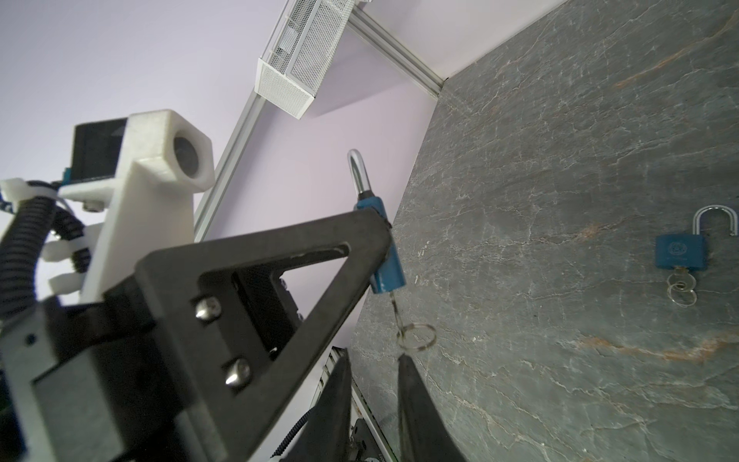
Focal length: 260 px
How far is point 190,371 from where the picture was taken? The camera is 0.075 m from point 190,371.
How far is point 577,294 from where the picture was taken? The camera is 0.255 m from point 577,294.
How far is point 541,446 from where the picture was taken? The camera is 0.235 m from point 541,446.
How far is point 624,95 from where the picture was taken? The camera is 0.285 m from point 624,95.
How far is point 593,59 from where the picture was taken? The camera is 0.333 m from point 593,59.
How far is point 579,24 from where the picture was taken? The camera is 0.374 m from point 579,24.
